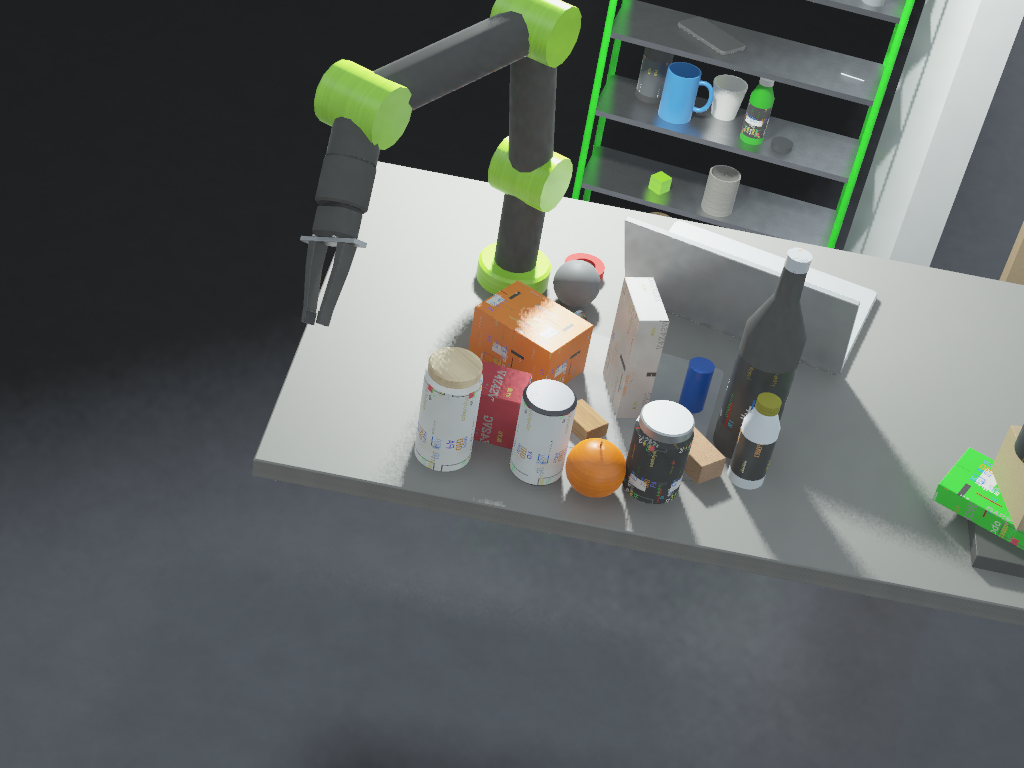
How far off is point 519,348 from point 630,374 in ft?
0.493

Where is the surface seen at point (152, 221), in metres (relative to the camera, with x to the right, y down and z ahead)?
(-0.796, -0.360, 3.513)

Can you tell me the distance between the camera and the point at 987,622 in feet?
9.567

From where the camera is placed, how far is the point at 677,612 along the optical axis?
9.279 feet

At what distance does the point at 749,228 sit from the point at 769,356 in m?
1.581

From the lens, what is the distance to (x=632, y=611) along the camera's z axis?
2.815 meters

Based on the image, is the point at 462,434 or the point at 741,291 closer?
the point at 462,434

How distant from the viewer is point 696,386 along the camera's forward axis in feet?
6.782

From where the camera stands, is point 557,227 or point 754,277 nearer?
point 754,277

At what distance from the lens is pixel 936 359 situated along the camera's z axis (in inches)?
89.18

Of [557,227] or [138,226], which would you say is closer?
[557,227]

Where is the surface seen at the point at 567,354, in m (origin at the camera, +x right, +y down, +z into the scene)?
(0.072, -0.038, 2.064)

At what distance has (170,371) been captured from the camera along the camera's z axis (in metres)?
3.137

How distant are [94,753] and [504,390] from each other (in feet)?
3.176

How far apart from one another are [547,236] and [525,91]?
0.389 meters

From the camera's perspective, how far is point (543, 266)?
2.246 m

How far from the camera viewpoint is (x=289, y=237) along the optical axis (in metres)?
3.538

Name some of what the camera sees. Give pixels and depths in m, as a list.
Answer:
- jar (448, 409): 1.873 m
